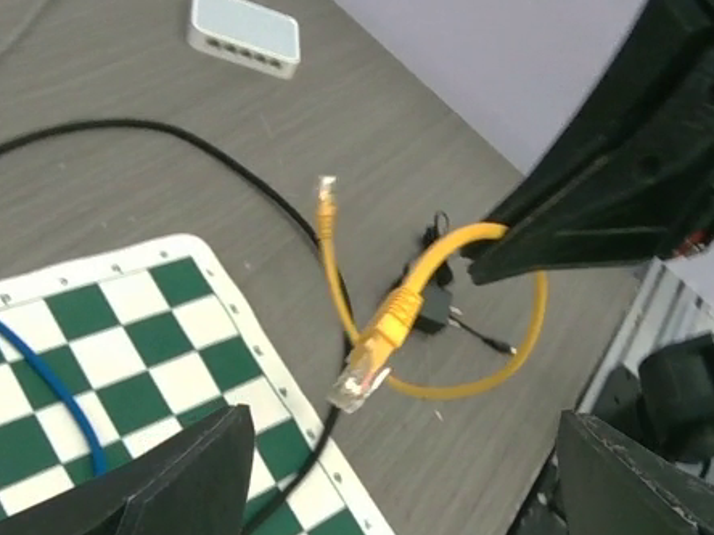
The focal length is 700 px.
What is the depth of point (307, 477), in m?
0.483
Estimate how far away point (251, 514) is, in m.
0.451
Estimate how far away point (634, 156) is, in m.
0.242
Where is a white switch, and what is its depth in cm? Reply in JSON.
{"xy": [245, 29], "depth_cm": 67.1}
